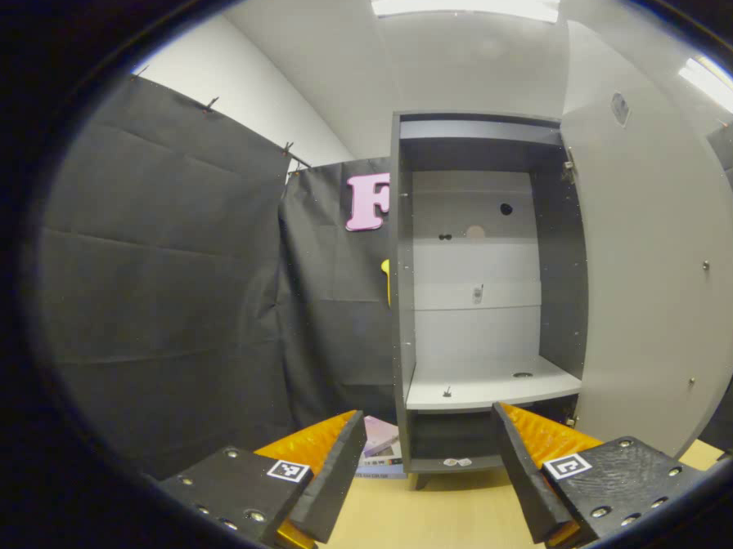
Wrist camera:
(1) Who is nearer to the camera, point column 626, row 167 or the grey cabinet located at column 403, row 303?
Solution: point column 626, row 167
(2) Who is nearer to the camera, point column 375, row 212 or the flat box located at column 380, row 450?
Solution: flat box located at column 380, row 450
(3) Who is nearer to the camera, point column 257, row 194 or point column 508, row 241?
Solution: point column 508, row 241
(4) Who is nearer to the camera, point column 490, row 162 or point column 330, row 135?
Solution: point column 490, row 162
